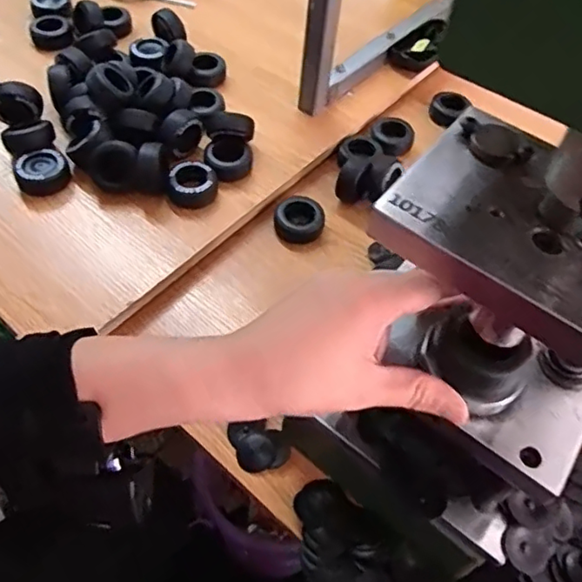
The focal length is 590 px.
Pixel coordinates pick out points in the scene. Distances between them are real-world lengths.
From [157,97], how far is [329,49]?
18.5 centimetres

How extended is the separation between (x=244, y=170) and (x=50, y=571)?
44.4cm

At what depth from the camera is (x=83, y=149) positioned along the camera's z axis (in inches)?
21.60

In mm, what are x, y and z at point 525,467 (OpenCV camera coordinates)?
(127, 94, 329)

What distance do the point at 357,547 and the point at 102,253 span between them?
0.318 metres

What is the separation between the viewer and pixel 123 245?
538 mm

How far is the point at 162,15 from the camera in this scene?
0.685 meters

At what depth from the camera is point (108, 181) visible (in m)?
0.550

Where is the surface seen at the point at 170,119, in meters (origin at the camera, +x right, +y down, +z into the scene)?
(-0.118, -0.169, 0.561)

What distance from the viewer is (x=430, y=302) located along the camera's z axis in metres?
0.301

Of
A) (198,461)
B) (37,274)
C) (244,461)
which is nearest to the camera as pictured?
(244,461)

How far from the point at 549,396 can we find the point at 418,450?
9.2 cm

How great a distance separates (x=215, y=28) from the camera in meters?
0.769

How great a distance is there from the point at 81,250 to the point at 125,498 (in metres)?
0.274

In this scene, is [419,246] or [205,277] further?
[205,277]

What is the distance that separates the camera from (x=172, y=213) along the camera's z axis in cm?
56.1

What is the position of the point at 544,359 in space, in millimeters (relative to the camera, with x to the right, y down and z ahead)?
(151, 39, 355)

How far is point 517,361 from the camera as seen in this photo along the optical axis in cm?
31.3

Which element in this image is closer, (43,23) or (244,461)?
(244,461)

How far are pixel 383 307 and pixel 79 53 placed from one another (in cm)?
51.8

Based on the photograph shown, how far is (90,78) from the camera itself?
0.573 metres

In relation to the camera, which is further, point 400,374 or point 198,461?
point 198,461

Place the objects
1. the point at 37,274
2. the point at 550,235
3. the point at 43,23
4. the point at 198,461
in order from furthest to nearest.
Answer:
the point at 198,461, the point at 43,23, the point at 37,274, the point at 550,235
